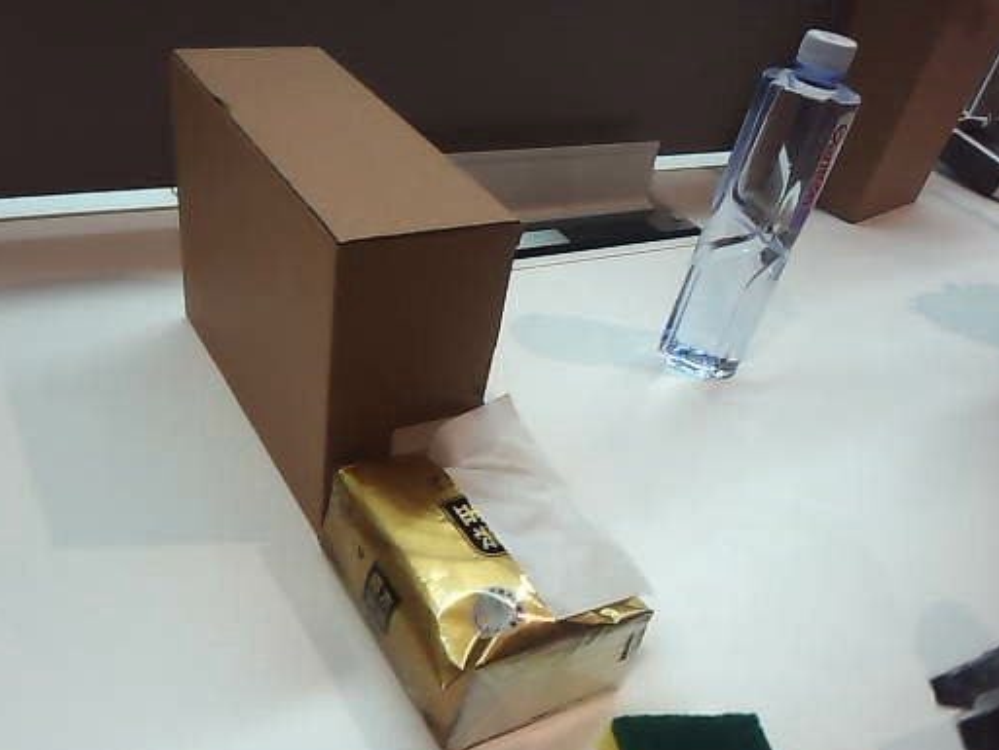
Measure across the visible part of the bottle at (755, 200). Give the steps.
Actual size ≈ 6.0 cm
Edge pixels: (720, 186), (805, 220)
Size in the image = √((805 − 720)² + (220 − 186)²) = 92 px
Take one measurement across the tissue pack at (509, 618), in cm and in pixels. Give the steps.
Actual size ≈ 13.6 cm
Edge pixels: (414, 456), (561, 706)
Size in the image = √((561 − 414)² + (706 − 456)²) = 290 px
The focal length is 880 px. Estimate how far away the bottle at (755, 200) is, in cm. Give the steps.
Distance from the camera = focal length × actual size / size in the image = 880 × 6.0 / 92 = 57.4 cm
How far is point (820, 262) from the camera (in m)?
0.870
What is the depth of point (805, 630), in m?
0.475
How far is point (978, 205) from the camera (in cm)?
108.5
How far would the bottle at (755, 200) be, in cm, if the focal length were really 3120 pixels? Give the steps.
Distance from the camera = focal length × actual size / size in the image = 3120 × 6.0 / 92 = 203.5 cm
